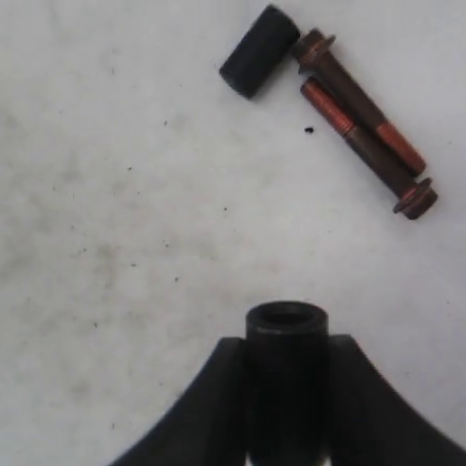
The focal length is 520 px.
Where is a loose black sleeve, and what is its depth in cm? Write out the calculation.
Location: (258, 52)
Opposite edges: (242, 38), (277, 65)
Size in the image = √((277 - 242)² + (65 - 38)²) = 44 px
Physical size ≈ 1.8 cm
Depth = focal length · physical size / size in the image = 520 · 1.8 / 44 = 21.3 cm
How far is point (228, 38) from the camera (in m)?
0.223
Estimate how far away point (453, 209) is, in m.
0.231
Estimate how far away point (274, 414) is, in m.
0.110
